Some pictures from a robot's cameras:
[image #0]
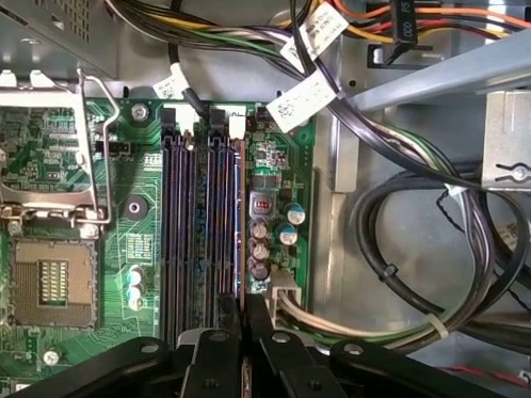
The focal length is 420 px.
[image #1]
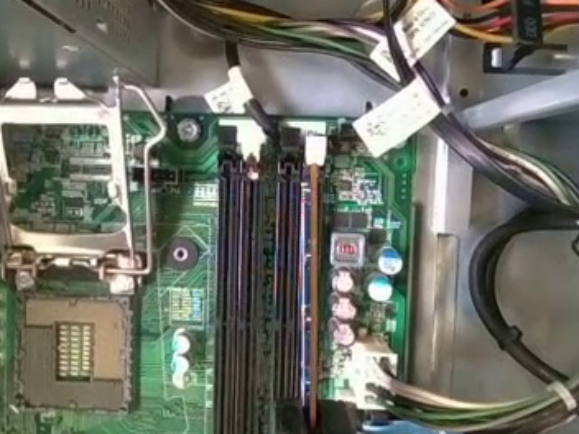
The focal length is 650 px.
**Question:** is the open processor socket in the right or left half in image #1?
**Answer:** left

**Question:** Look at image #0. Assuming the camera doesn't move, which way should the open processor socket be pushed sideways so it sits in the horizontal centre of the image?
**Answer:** right

